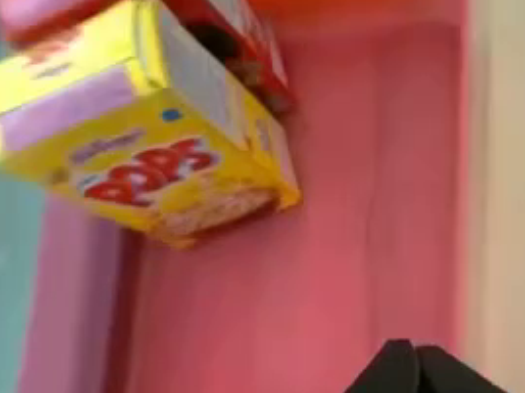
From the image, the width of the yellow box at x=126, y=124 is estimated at 8.9cm.
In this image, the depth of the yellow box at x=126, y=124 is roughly 21.8cm.
